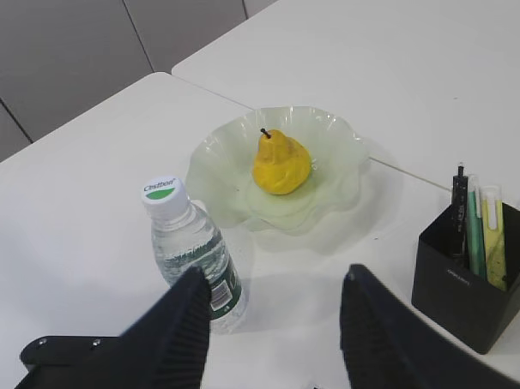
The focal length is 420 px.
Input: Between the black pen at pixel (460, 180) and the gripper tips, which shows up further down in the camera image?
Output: the gripper tips
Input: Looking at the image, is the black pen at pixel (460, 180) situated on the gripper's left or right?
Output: right
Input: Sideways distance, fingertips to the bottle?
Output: 64 mm left
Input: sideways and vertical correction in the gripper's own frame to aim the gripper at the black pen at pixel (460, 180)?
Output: 155 mm right / 61 mm down
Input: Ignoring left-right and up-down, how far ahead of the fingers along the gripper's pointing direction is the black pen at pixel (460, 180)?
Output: 209 mm
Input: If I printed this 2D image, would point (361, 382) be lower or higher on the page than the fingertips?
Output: lower
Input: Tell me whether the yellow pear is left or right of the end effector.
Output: right
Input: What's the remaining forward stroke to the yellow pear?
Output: 363 mm
